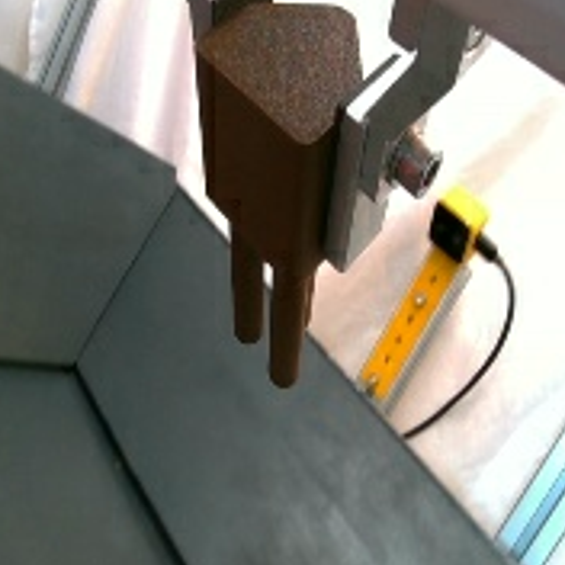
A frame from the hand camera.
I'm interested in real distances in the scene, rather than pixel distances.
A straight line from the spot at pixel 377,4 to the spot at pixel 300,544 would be fifty-four centimetres long.
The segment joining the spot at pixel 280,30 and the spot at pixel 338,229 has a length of four centimetres.
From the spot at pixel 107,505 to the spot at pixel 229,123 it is thirty-five centimetres.
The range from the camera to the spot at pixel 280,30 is thirteen centimetres.
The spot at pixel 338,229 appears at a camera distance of twelve centimetres.
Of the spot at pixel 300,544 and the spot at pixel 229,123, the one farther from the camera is the spot at pixel 300,544.
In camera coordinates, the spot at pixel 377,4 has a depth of sixty-nine centimetres.
